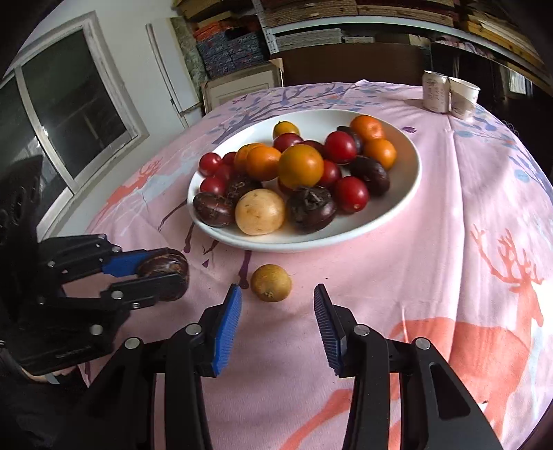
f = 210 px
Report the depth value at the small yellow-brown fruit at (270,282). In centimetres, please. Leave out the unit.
14
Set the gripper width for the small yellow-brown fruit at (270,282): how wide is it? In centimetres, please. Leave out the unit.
3
